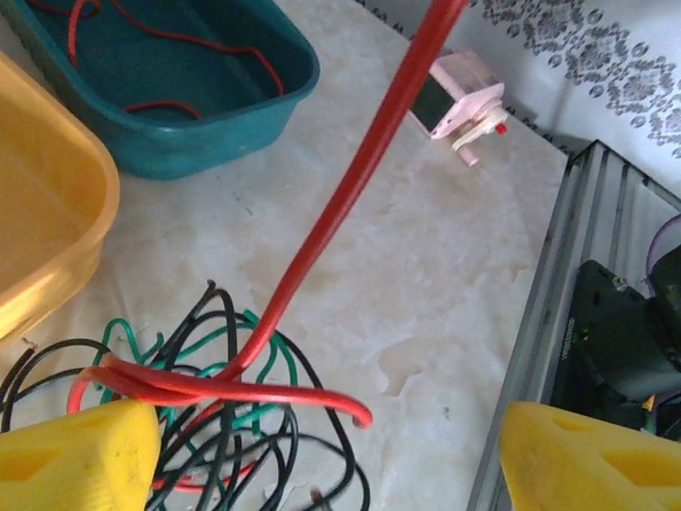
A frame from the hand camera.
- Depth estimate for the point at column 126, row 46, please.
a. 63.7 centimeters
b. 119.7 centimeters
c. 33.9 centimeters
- c. 33.9 centimeters
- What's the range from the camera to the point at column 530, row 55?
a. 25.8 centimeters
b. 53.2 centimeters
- b. 53.2 centimeters
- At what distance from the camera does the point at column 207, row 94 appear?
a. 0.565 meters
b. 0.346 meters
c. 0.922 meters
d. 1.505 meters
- b. 0.346 meters
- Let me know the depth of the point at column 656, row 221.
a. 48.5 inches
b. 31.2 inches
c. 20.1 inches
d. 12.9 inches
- c. 20.1 inches
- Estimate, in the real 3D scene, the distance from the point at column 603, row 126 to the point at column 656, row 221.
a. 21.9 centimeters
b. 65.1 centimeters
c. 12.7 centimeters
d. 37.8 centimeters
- c. 12.7 centimeters
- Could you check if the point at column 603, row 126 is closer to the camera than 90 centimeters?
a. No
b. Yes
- b. Yes
